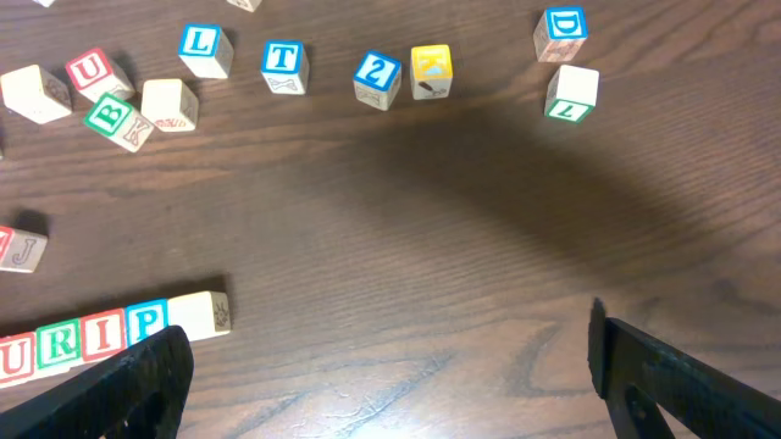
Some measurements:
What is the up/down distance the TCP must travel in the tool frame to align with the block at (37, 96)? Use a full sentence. To line the gripper up with the block at (37, 96) in its own frame, it must move 1.2 inches up.
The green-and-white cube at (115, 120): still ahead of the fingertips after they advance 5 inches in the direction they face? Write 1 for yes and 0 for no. 1
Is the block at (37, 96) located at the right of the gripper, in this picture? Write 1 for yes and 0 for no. 0
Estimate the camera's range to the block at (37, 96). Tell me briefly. The block at (37, 96) is at a depth of 12.2 inches.
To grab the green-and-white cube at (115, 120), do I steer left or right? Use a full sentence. The green-and-white cube at (115, 120) is positioned to the gripper's left.
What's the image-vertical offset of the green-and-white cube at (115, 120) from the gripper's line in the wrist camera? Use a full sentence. In the wrist view, the vertical jog that puts the tool tip in line with the green-and-white cube at (115, 120) is 0.6 inches up.
